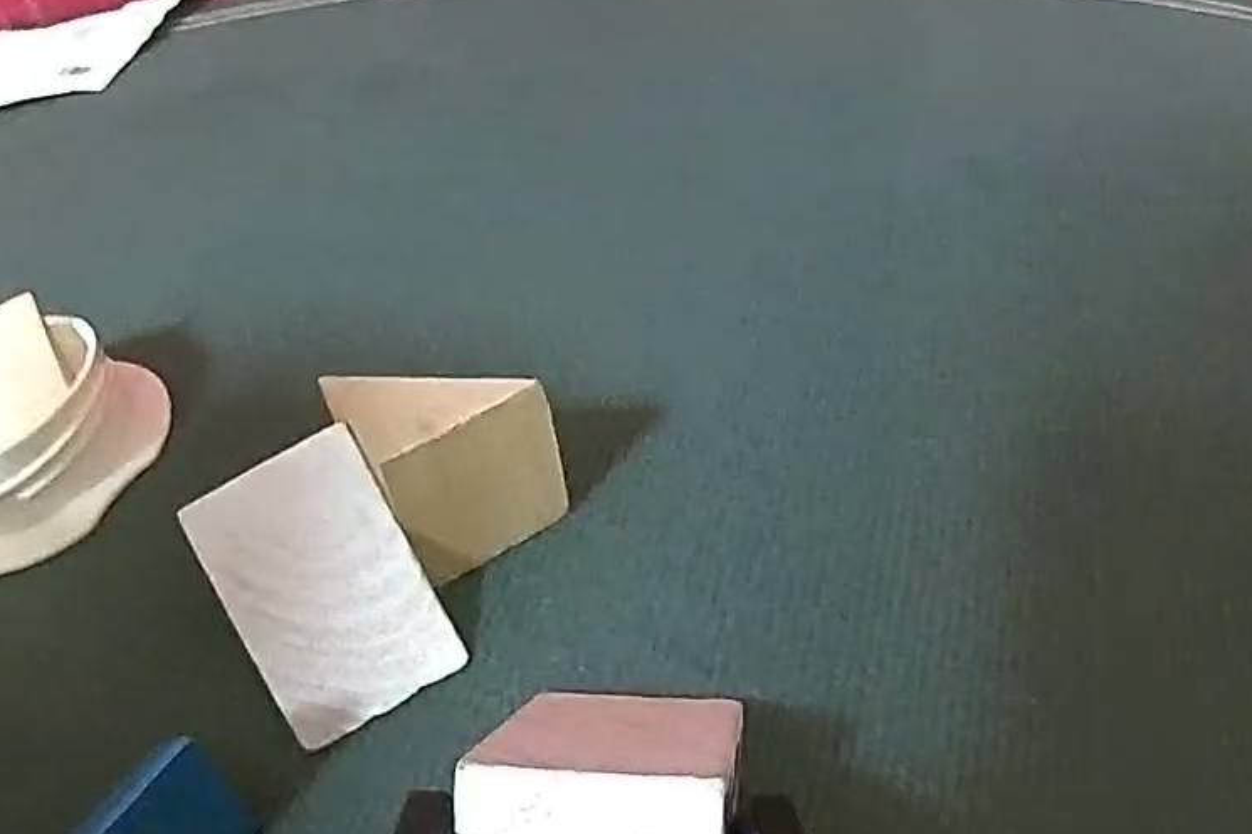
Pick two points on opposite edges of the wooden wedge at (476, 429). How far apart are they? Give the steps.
Physical size ≈ 2.8 cm
Opposite edges: (381, 484), (545, 390)
Size in the image = sqrt((545 - 381)^2 + (484 - 390)^2) = 189 px
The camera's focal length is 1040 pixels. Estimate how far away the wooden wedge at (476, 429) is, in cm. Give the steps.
Distance from the camera = focal length * physical size / size in the image = 1040 * 2.8 / 189 = 15.4 cm
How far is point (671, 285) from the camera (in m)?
0.218
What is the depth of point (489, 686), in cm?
15.6
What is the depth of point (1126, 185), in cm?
22.9
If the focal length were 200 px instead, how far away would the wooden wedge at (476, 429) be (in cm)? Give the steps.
Distance from the camera = focal length * physical size / size in the image = 200 * 2.8 / 189 = 3.0 cm
